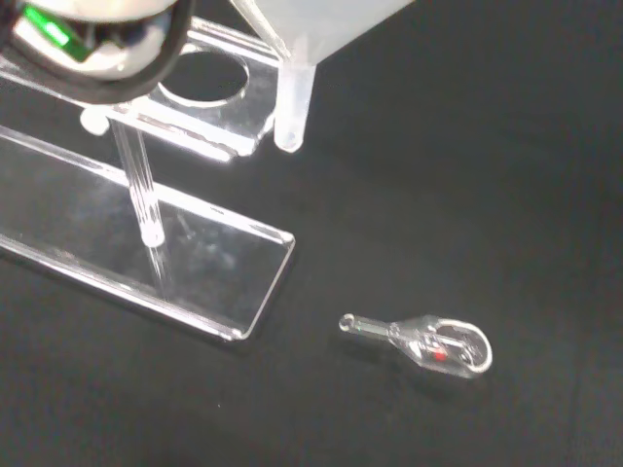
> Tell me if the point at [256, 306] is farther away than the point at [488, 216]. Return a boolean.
False
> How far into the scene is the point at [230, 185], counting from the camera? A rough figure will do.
About 498 millimeters
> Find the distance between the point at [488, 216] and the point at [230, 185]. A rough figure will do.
About 218 millimeters
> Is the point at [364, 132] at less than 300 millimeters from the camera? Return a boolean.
False
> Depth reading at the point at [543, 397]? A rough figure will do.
About 415 millimeters
